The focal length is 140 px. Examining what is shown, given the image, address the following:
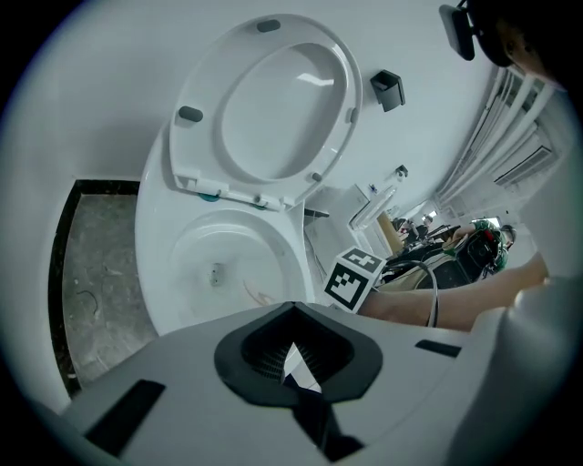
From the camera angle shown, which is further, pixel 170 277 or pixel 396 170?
pixel 396 170

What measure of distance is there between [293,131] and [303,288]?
38.7 cm

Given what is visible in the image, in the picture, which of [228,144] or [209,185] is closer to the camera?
[228,144]

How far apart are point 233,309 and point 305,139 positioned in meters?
0.49

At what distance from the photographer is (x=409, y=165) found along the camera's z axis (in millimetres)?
1220

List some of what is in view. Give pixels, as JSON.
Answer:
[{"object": "small black holder", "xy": [387, 90]}]

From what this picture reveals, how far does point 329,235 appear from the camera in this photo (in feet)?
3.68

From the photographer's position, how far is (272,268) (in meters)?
0.42

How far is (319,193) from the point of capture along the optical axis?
1.12 m

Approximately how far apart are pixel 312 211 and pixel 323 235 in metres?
0.26

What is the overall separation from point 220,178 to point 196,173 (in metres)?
0.05

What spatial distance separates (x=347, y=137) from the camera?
0.30m

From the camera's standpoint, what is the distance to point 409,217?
9.502ft

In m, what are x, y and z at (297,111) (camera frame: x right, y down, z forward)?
(0.008, -0.259, 0.231)

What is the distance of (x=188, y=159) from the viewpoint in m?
0.19

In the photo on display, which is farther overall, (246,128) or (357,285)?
(246,128)

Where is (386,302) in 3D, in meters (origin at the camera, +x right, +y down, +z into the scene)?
(0.138, 0.101, 0.169)

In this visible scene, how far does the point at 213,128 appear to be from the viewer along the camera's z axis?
0.567 ft
